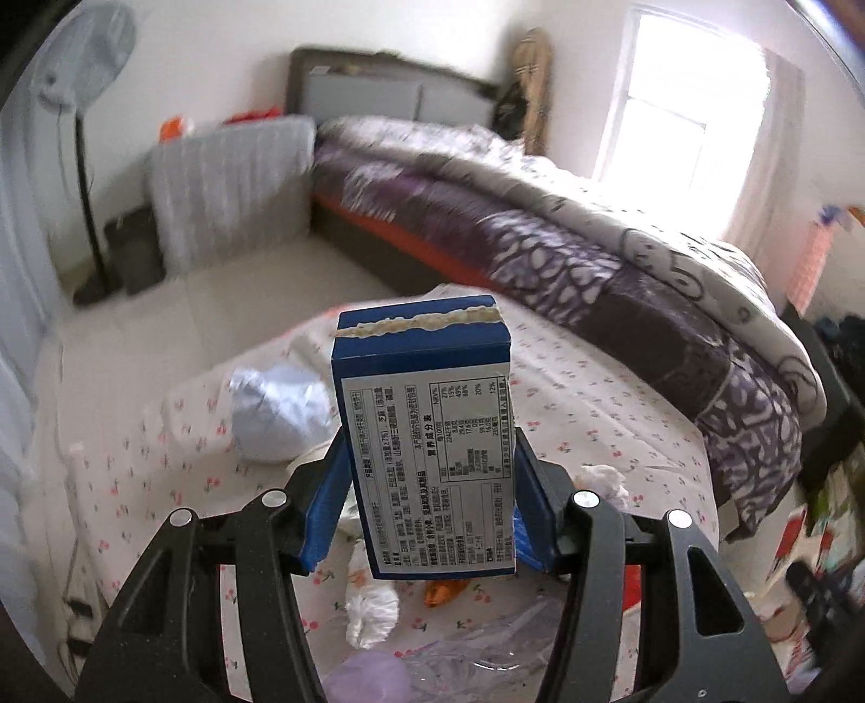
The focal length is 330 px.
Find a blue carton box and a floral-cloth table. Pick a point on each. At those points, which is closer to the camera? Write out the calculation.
Blue carton box: pixel (425, 428), depth ≈ 10.4 cm
Floral-cloth table: pixel (595, 411), depth ≈ 37.9 cm
Compare the depths: 10.4 < 37.9
Closer: blue carton box
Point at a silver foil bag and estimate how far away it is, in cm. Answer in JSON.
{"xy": [276, 411], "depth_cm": 24.2}
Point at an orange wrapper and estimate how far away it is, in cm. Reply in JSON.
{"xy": [444, 592], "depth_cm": 20.2}
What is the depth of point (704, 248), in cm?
97.1
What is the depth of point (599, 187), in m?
1.410
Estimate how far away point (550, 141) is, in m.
2.241
